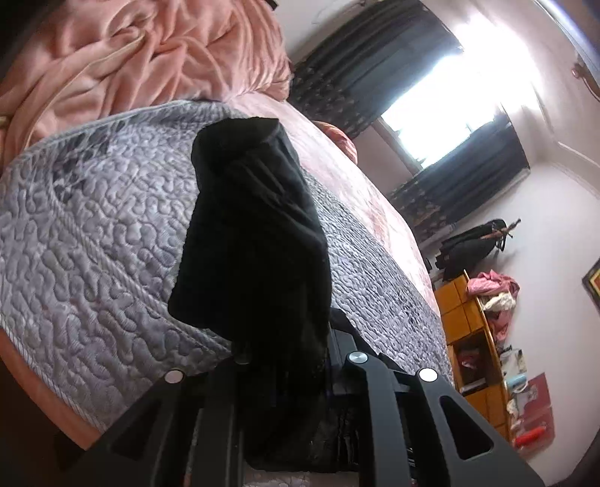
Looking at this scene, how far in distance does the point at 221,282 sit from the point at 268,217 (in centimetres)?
2.9

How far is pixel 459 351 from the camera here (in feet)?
6.351

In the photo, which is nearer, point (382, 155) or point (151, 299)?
point (151, 299)

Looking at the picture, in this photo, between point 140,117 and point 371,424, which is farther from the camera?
point 140,117

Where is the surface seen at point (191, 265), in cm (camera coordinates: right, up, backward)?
(-4.0, -0.3, -7.9)

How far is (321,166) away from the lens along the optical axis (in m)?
0.895

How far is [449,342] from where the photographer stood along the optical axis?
1.979 meters

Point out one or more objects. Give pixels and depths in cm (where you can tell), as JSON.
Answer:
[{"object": "crumpled pink blanket", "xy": [131, 56]}, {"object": "pants", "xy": [255, 232], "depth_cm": 7.0}, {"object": "bed stand dark curtains", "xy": [375, 75], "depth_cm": 229.9}]

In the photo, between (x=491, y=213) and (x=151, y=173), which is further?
(x=491, y=213)

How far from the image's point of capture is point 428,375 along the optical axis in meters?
0.062

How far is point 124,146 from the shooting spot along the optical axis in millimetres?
259

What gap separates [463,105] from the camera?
2.302 meters

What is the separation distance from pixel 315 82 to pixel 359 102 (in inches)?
25.63

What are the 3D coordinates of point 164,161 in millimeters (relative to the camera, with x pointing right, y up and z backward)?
(-226, 159, -314)

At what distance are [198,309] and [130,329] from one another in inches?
7.20

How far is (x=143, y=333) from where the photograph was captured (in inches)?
7.77

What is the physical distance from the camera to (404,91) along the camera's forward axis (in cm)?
235.6

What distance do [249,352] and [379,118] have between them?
11.493 ft
